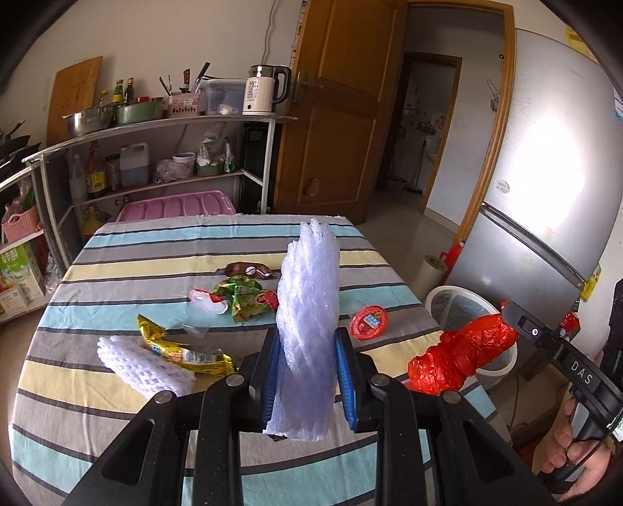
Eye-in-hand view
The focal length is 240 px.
Q: Out of the red-lidded cup at pixel (369,320) and the wooden door at pixel (335,116), which one is the farther away? Answer in a sentence.
A: Comparing the red-lidded cup at pixel (369,320) with the wooden door at pixel (335,116), the object at greater depth is the wooden door.
Q: Need to know if the metal shelf rack at pixel (174,121) is further from the camera than the spot at (262,307).
A: yep
Q: Which one is less deep in the scene, the brown wrapper at pixel (249,269) or the yellow wrapper at pixel (183,350)? Answer in a sentence.
A: Of the yellow wrapper at pixel (183,350) and the brown wrapper at pixel (249,269), the one nearer the lens is the yellow wrapper.
Q: Distance to the spot at (429,95) exceeds distance to the green wrapper at pixel (241,296) by how much? A rough figure will do. Answer in a sentence.
A: The depth of the spot at (429,95) minus the depth of the green wrapper at pixel (241,296) comes out to 85 in.
Q: Judging from the image, how far is the green wrapper at pixel (241,296) from the wooden door at pixel (335,116)? A rough figure will do. Answer in a sentence.
A: The green wrapper at pixel (241,296) and the wooden door at pixel (335,116) are 50 in apart.
